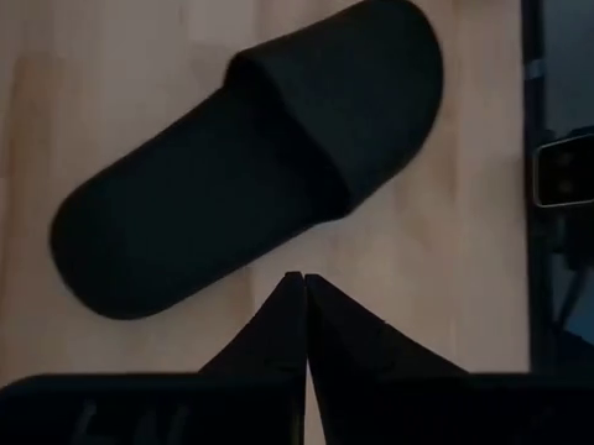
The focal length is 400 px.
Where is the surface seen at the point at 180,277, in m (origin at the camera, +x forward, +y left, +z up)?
(0.200, 0.060, -0.028)

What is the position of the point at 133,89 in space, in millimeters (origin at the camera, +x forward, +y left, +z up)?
(223, 94, 76)

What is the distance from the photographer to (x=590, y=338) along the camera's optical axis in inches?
11.43

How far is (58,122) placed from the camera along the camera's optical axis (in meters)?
0.209

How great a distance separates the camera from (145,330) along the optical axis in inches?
8.28

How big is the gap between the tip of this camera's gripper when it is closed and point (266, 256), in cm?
12.6

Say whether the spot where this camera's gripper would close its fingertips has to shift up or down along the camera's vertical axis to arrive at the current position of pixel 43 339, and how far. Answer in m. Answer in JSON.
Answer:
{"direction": "down", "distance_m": 0.040}

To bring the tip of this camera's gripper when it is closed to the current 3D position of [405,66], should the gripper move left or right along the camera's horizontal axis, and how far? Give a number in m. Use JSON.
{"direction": "right", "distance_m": 0.058}

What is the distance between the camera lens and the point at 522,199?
292 millimetres

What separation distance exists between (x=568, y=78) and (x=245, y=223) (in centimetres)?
27.6

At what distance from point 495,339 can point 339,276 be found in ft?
0.387

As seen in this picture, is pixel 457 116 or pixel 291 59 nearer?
pixel 291 59

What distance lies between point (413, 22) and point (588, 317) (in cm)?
23.1

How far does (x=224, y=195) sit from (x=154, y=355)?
9.4 cm

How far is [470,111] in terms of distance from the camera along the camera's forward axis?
287mm

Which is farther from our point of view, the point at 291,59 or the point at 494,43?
the point at 494,43

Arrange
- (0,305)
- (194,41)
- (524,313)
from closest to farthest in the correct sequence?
1. (0,305)
2. (194,41)
3. (524,313)

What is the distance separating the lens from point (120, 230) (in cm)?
19.4

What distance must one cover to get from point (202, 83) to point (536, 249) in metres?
0.249

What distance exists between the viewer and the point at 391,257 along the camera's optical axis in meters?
0.258

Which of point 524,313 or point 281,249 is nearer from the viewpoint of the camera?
point 281,249

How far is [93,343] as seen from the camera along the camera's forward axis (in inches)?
7.95

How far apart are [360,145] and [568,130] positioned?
0.204 metres

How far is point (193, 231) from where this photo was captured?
0.205 metres

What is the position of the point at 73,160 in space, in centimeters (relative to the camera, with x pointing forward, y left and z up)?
(21.0, 12.2, 3.4)

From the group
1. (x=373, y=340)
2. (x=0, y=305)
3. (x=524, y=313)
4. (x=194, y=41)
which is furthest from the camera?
(x=524, y=313)

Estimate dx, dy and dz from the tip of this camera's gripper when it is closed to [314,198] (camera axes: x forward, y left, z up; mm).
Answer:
(103, -7, 33)
